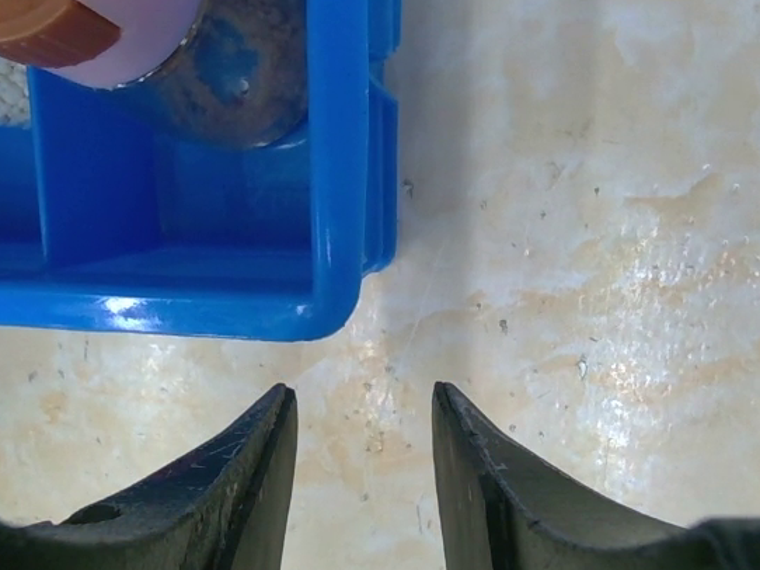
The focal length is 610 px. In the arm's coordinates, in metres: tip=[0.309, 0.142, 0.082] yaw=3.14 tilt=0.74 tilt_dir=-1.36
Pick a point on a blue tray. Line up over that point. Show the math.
Blue tray: at (72, 223)
Going straight down, the gripper lands at: (404, 341)
Error right in the image ≈ -0.086 m
Error up in the image ≈ 0.041 m
Image right, in the arm's axes = (cos(yaw), sin(yaw)) = (cos(3.14), sin(3.14)) = (-1.000, 0.002)
Image up, in the arm's axes = (-sin(yaw), cos(yaw)) = (-0.002, -1.000)
Move = error right * image right + error up * image up = -0.086 * (-1.000, 0.002) + 0.041 * (-0.002, -1.000) = (0.086, -0.041) m
New position = tip + move = (0.309, 0.142) + (0.086, -0.041) = (0.395, 0.101) m
Distance to move = sqrt(0.086^2 + (-0.041)^2) = 0.095 m
Lined up before moving (within 0.02 m)? 0.095 >= 0.02, so no
